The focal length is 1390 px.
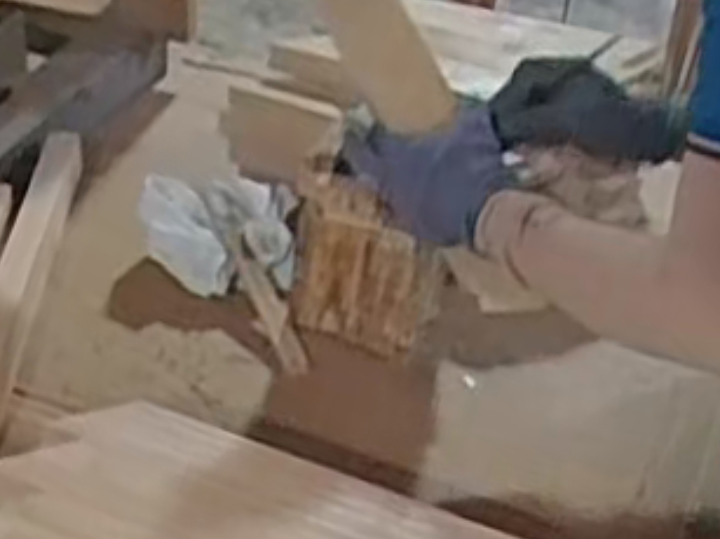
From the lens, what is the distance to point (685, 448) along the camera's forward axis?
3.723ft

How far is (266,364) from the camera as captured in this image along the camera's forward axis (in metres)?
1.128

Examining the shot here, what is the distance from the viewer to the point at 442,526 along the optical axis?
87.8 cm

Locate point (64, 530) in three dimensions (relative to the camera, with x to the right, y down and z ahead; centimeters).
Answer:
(-18.3, 16.3, 85.3)

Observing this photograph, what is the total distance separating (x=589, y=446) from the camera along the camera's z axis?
114.7cm

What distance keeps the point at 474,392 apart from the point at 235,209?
26.8 cm

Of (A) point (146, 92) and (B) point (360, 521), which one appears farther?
(A) point (146, 92)

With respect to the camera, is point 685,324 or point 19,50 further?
point 19,50

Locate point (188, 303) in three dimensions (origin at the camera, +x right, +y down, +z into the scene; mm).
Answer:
(-146, 29, 1182)

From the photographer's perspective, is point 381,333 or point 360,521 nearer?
point 360,521

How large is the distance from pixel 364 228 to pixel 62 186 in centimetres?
32.1

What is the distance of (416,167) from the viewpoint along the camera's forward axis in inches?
41.19

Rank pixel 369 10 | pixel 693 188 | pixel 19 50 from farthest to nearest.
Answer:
pixel 19 50 > pixel 369 10 > pixel 693 188

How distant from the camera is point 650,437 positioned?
1140mm

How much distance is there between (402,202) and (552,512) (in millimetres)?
256

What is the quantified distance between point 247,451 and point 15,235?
0.358 meters

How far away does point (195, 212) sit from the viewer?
3.905 feet

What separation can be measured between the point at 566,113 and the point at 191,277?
345mm

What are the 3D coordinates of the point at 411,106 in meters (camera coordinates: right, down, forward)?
(0.040, -0.127, 1.096)

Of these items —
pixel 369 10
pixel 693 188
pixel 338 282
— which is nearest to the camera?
pixel 693 188

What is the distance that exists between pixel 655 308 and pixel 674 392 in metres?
0.282

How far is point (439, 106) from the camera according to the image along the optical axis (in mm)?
1103

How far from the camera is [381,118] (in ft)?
3.617
